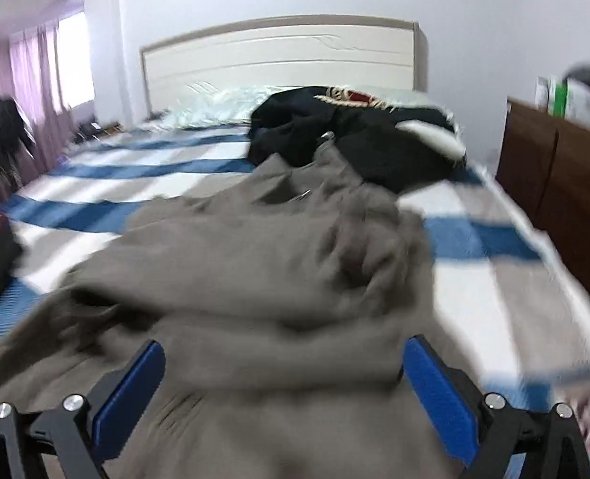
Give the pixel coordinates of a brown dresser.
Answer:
(576,208)

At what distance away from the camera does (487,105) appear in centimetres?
121.2

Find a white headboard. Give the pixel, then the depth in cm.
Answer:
[283,56], 129.6 cm

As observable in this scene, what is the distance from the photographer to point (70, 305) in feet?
0.639

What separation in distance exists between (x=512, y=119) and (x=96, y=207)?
1291 mm

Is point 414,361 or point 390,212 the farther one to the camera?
point 390,212

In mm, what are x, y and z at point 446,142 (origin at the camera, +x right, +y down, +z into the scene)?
(287, -188, 477)

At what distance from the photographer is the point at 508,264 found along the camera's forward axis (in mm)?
294

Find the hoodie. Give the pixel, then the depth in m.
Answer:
(263,284), 0.224 m

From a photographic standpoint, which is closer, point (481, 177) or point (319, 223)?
point (319, 223)

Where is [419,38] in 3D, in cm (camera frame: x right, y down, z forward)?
(64.1, -104.0, 112.7)

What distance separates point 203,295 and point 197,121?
4.098 feet

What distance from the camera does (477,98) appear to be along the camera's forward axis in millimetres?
1210

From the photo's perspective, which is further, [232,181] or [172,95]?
[172,95]

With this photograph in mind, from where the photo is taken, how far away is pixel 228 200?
0.428m

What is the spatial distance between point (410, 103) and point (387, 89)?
0.307 meters

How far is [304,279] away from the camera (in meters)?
0.238

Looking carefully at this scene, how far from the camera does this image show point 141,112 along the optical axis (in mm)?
1594

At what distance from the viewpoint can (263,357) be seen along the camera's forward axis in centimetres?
18.5

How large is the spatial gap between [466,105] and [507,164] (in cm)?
63.4
